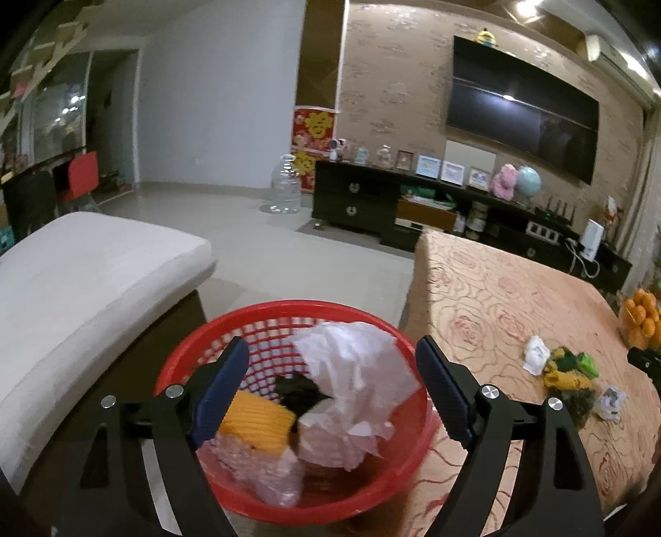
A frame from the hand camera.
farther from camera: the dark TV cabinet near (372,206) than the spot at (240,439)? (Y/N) Y
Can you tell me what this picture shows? A two-jawed gripper is held over a red plastic basket containing crumpled wrappers and white tissue, in a living room with a patterned tablecloth, a white-topped seat or bed and a wall-mounted TV.
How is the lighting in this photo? The room is lit well enough to see clearly, with bright lights near the ceiling at the upper right.
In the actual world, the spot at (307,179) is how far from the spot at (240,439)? 1.93 m
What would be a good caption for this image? A gripper tidying up rubbish in a living room.
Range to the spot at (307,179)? 1.89 m
